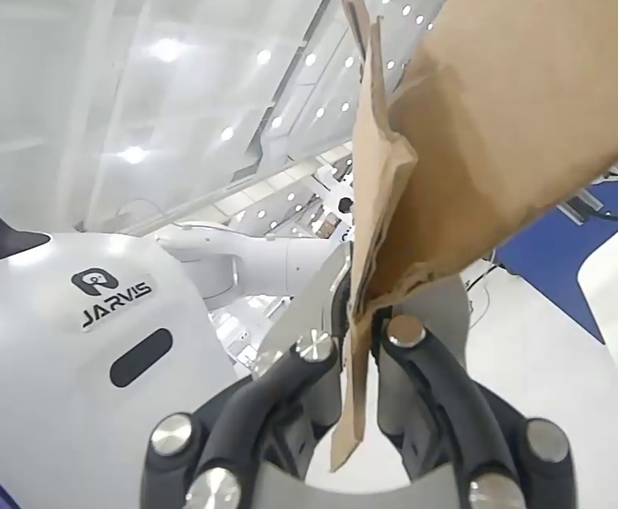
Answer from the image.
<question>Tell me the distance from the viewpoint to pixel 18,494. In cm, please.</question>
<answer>28</answer>
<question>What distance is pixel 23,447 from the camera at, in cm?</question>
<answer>28</answer>
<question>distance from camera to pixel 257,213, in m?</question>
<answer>6.39</answer>
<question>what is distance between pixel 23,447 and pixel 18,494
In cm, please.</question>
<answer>3</answer>
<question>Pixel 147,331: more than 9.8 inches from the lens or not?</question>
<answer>Yes</answer>
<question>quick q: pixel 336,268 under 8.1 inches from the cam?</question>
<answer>Yes</answer>
